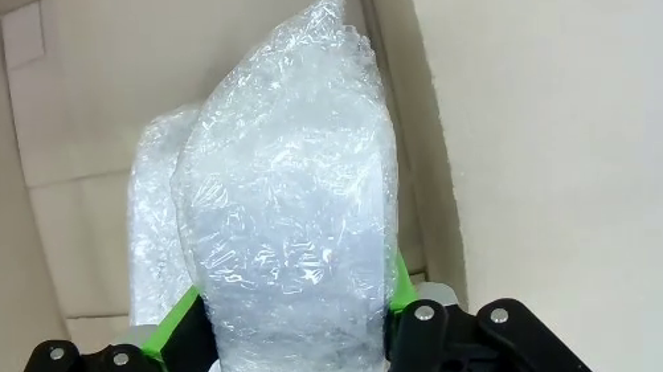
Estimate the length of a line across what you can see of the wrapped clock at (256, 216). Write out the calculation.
Actual size ≈ 5.7 cm
Edges: (179, 229), (397, 193)
Size in the image = √((397 − 179)² + (229 − 193)²) = 221 px
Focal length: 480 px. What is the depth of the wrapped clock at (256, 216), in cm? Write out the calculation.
Distance from the camera = focal length × actual size / size in the image = 480 × 5.7 / 221 = 12.4 cm
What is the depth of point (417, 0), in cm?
15.6
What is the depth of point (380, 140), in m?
0.110
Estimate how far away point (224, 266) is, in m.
0.119
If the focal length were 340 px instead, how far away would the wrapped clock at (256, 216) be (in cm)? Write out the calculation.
Distance from the camera = focal length × actual size / size in the image = 340 × 5.7 / 221 = 8.8 cm
